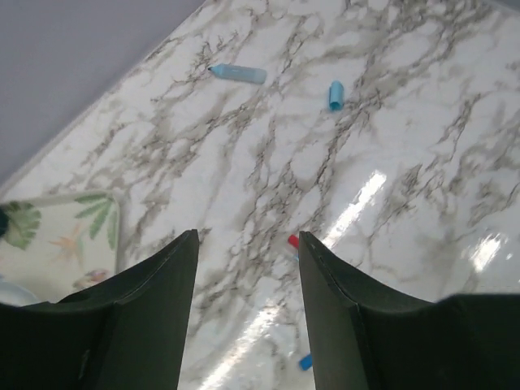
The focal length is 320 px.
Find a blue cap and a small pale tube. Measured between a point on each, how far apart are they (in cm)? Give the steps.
Blue cap: pixel (336, 89), depth: about 47.6 cm
Small pale tube: pixel (231, 72), depth: about 53.4 cm
Gap across the image: about 17.0 cm
Depth gap = 53.4 - 47.6 = 5.8 cm
Straight-line distance = sqrt(gap across the image^2 + depth gap^2) = sqrt(17.0^2 + 5.8^2) = 18.0 cm
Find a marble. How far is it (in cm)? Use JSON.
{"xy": [403, 179], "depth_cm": 43.6}
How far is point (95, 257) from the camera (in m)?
0.468
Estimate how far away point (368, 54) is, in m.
0.511
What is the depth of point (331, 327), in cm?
7.8
